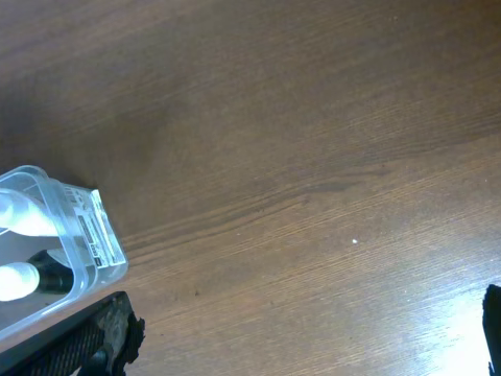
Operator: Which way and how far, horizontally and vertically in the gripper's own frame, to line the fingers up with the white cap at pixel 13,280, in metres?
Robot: The sideways and vertical offset from the gripper's axis to the white cap at pixel 13,280 is 0.237 metres left and 0.117 metres down.
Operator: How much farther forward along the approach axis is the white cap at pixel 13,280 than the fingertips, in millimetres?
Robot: Close to 150 millimetres.
